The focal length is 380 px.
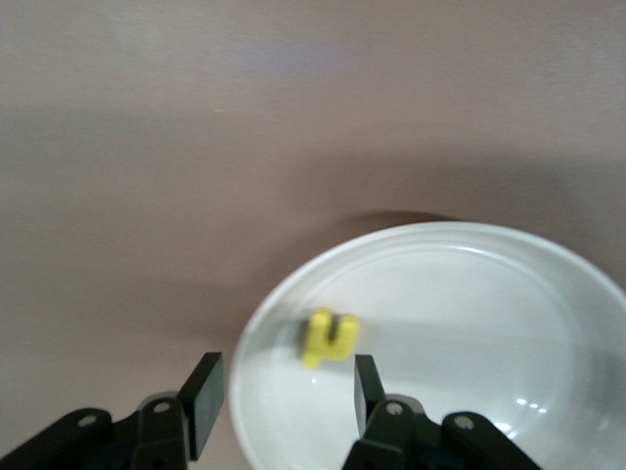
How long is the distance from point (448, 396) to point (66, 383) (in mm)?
228

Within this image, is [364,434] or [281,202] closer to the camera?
[364,434]

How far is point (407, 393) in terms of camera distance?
204mm

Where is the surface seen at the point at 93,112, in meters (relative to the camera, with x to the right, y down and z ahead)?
(-0.105, -0.059, 0.177)

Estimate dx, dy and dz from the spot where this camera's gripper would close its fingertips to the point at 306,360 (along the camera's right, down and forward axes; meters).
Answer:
(0.006, 0.005, 0.032)

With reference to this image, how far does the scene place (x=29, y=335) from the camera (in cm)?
22.3

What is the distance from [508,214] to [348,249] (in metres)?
0.078

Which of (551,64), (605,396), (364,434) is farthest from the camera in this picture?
(605,396)

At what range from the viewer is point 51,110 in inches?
7.05

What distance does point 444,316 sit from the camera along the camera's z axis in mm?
187

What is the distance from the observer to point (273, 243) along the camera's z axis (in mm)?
189

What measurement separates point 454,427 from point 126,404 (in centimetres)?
20.9

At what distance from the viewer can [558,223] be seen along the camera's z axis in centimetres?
17.3

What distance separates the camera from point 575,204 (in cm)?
16.9

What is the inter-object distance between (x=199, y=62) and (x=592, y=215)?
189 millimetres

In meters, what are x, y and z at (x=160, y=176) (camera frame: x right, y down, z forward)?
(-0.075, -0.029, 0.184)

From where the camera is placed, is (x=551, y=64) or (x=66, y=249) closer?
(x=551, y=64)

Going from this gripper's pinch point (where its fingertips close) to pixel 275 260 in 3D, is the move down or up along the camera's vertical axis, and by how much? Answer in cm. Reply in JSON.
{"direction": "up", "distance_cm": 4.7}

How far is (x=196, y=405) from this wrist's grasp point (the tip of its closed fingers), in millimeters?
50

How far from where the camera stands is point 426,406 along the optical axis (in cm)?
20.5

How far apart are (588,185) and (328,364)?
0.150 meters

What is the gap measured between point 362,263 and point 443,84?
3.35 inches

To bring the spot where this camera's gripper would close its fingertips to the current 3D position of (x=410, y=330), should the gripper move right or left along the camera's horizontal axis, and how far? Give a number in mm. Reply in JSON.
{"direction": "right", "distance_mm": 59}

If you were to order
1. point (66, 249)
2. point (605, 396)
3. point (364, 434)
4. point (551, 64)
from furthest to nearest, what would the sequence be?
point (66, 249) → point (605, 396) → point (551, 64) → point (364, 434)

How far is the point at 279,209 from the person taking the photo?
183 mm

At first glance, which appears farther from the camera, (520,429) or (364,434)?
(520,429)

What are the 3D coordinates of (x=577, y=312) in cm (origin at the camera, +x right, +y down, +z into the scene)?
(12.0, 3.5, 17.2)
